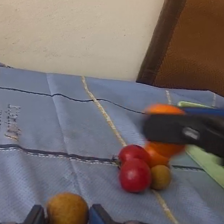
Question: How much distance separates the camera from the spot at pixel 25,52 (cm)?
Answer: Around 46.5cm.

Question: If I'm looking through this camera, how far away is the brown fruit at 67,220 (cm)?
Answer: Around 13.8cm.

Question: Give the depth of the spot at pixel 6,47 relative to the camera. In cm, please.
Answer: Around 45.0cm.

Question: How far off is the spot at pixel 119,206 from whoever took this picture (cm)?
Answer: Around 21.1cm.

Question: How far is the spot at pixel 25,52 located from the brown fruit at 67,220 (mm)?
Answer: Around 392mm.

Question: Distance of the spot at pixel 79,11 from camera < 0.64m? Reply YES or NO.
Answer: YES.

